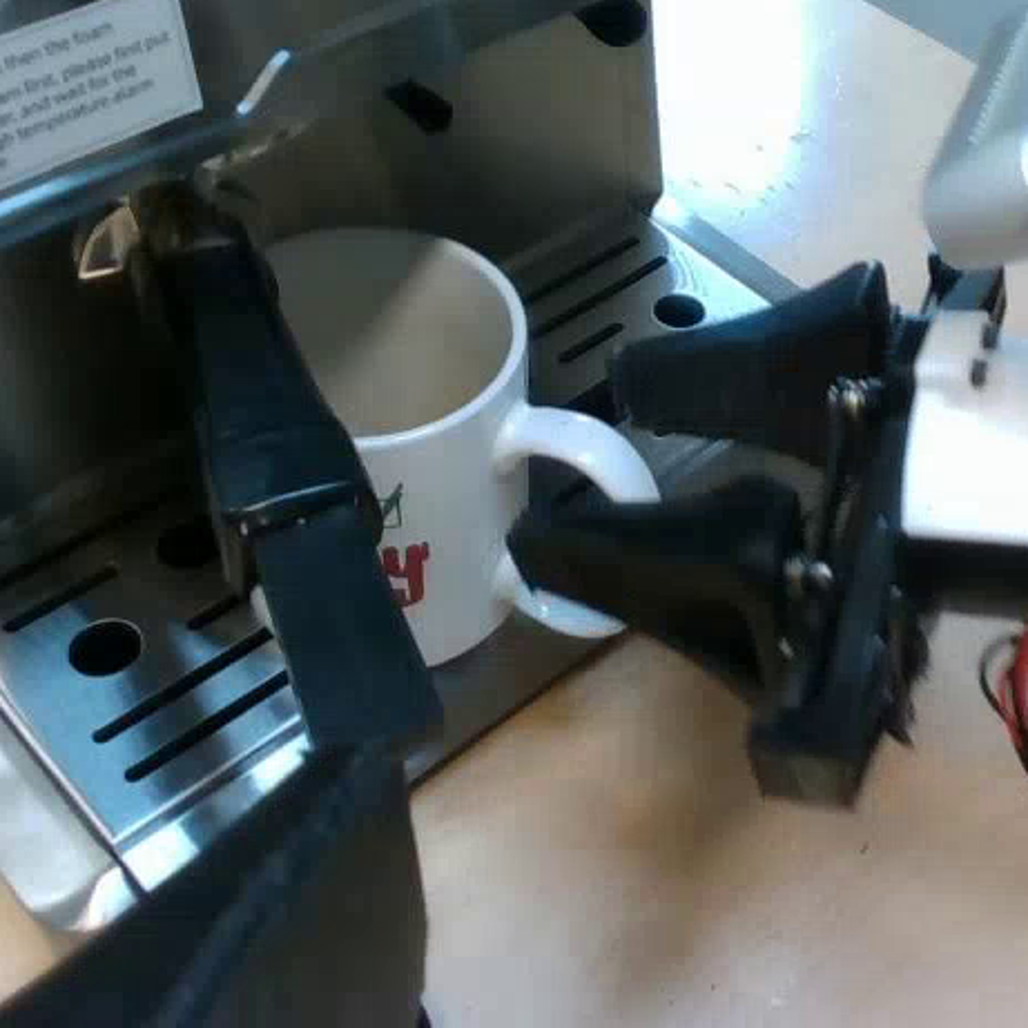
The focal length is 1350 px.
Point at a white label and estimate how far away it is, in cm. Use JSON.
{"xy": [76, 81], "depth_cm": 21.6}
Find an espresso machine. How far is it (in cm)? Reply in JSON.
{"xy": [186, 112], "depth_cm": 23.4}
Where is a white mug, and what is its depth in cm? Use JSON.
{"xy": [409, 326], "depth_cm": 36.7}
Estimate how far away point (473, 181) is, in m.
0.450
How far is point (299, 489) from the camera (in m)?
0.232
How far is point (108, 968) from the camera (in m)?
0.081
